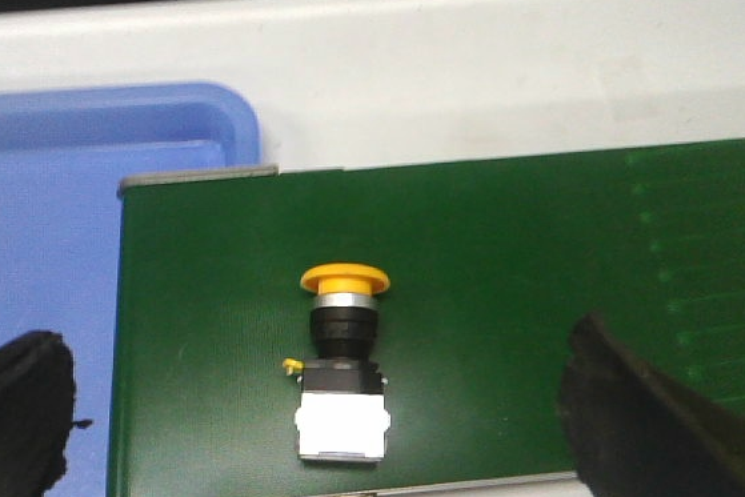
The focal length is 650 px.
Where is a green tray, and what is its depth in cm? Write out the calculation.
Pixel: (496, 251)
Edges: (417, 167), (441, 482)
Size in pixels = √((441 - 417)² + (482 - 167)²) = 316 px
Physical size ≈ 14.2 cm
Depth = focal length · physical size / size in pixels = 650 · 14.2 / 316 = 29.2 cm
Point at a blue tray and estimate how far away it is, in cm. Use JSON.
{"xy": [11, 177], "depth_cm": 39.2}
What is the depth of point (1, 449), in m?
0.082
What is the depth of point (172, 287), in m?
0.296
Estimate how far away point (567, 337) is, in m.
0.285
